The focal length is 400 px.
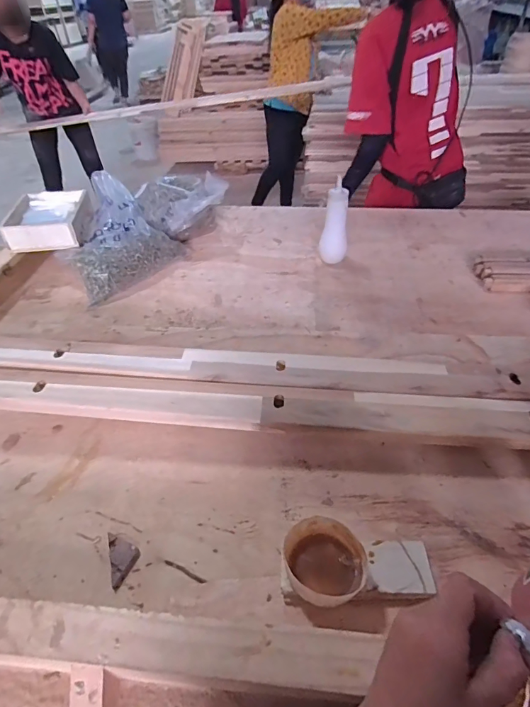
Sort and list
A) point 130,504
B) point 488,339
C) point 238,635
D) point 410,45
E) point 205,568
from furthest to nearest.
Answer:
1. point 410,45
2. point 488,339
3. point 130,504
4. point 205,568
5. point 238,635

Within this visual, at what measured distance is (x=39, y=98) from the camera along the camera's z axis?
6.750ft

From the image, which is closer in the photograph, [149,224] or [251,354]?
[251,354]

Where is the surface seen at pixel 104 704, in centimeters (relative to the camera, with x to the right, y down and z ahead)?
(-14.6, 31.8, 35.9)

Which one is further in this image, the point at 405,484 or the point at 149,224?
the point at 149,224

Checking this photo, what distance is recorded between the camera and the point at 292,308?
82.3cm

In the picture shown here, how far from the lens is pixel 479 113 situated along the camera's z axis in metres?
1.89

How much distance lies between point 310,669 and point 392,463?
28.6 centimetres

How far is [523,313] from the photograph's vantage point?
76.7cm

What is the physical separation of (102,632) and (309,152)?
7.311 feet

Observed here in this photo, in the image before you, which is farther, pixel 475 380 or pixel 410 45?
pixel 410 45

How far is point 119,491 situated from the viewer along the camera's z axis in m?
0.54

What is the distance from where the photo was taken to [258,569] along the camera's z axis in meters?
0.47

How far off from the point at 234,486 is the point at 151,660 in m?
0.22

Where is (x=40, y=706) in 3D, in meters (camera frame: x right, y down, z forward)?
(-0.217, 0.342, 0.383)

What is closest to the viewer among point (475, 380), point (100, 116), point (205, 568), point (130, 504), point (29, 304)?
point (205, 568)

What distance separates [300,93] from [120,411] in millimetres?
2282

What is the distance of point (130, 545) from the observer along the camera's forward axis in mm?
479

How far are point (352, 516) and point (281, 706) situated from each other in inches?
8.11

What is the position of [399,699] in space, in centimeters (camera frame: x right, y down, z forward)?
(8.1, 20.9, 24.0)

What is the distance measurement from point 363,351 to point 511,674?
0.53m

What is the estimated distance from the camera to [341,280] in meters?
0.89

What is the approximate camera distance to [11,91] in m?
2.06
